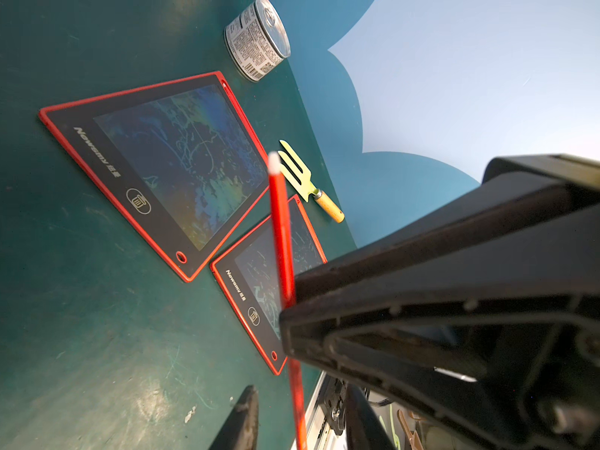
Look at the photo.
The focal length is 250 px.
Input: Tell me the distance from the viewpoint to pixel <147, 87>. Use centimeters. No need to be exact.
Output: Around 24 centimeters.
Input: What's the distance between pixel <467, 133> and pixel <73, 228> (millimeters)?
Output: My estimate is 619 millimeters.
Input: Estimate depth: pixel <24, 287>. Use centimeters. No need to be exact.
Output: About 14 centimeters from the camera.
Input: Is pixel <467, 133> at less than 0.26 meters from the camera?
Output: Nope
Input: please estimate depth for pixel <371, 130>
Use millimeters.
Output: The depth is 567 millimeters.
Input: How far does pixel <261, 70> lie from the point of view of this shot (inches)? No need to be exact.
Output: 15 inches from the camera.
